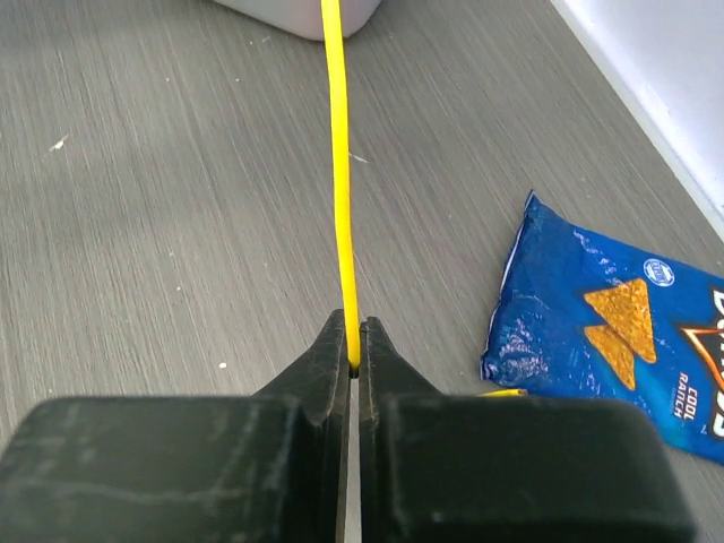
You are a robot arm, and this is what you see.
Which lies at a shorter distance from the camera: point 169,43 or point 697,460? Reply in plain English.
Between point 169,43 and point 697,460, the one closer to the camera is point 697,460.
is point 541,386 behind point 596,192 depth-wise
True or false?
false
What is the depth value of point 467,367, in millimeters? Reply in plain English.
Seen from the camera, point 467,367 lies at a depth of 388 millimetres.
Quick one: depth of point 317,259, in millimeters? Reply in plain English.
Point 317,259 lies at roughly 411 millimetres from the camera.
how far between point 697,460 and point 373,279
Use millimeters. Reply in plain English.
The real-world distance between point 697,460 and point 373,279 is approximately 318 millimetres.
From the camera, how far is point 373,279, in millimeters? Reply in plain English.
Point 373,279 lies at roughly 409 millimetres from the camera.
